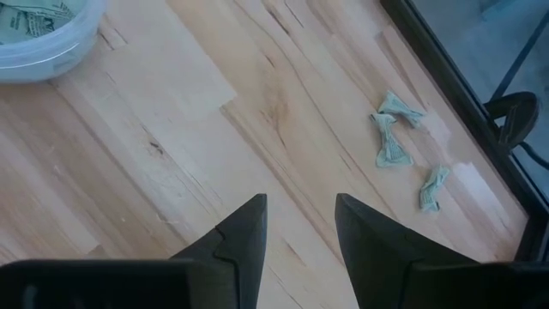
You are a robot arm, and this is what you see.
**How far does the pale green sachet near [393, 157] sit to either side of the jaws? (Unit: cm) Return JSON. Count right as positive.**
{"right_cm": 10}

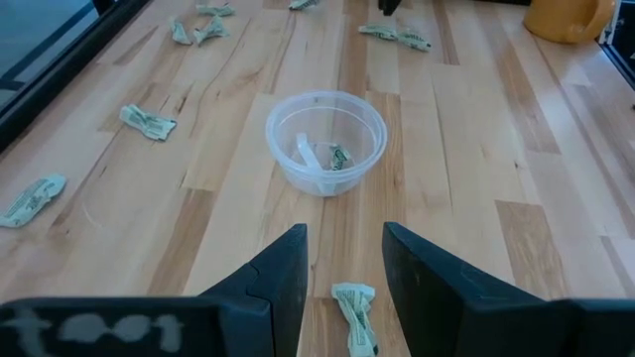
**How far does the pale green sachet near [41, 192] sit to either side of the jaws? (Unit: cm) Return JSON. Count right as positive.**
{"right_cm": -26}

